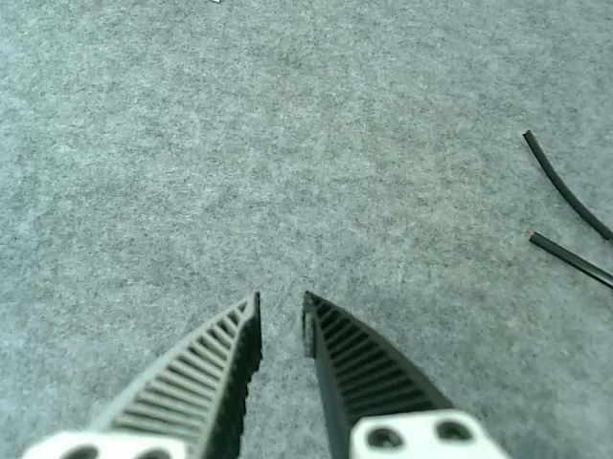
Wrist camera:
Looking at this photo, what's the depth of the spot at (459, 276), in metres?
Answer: 0.209
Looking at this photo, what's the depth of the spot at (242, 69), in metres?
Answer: 0.256
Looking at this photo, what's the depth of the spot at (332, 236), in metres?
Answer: 0.215
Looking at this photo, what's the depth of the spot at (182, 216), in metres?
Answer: 0.217
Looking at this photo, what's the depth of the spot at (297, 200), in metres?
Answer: 0.222
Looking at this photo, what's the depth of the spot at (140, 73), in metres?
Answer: 0.253
